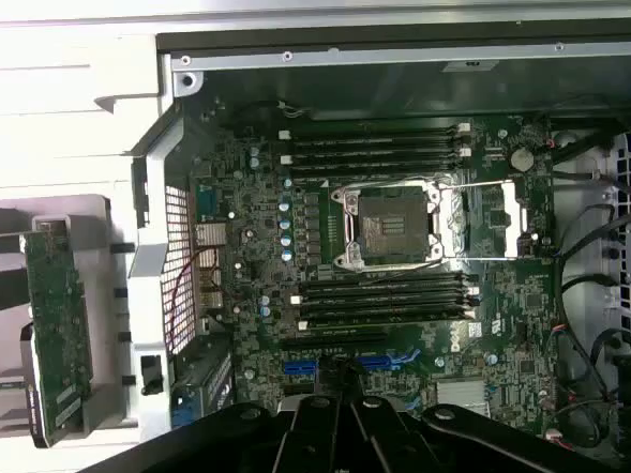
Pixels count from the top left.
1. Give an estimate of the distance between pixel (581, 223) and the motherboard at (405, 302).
0.173 m
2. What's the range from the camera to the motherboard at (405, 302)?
0.360 m
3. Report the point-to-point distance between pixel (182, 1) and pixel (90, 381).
0.346 m
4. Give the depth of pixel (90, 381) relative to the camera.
0.371 m
